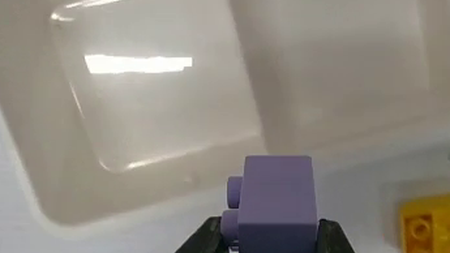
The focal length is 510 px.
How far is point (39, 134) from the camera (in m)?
0.198
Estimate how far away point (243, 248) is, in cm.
12.8
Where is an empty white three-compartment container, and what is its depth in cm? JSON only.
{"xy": [8, 107], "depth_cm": 18.3}
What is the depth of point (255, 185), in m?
0.138
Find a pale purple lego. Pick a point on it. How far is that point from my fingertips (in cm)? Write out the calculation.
Where the fingertips would meet: at (259, 233), depth: about 14.9 cm
Pale purple lego: at (278, 234), depth: about 12.7 cm
Ahead = object depth - fingertip depth = 12.7 - 14.9 = -2.2 cm
Right of the fingertips: about 0.6 cm
Down from the fingertips: about -0.2 cm
Distance = sqrt(ahead^2 + right^2 + down^2) = sqrt((-2.2)^2 + 0.6^2 + (-0.2)^2) = 2.3 cm
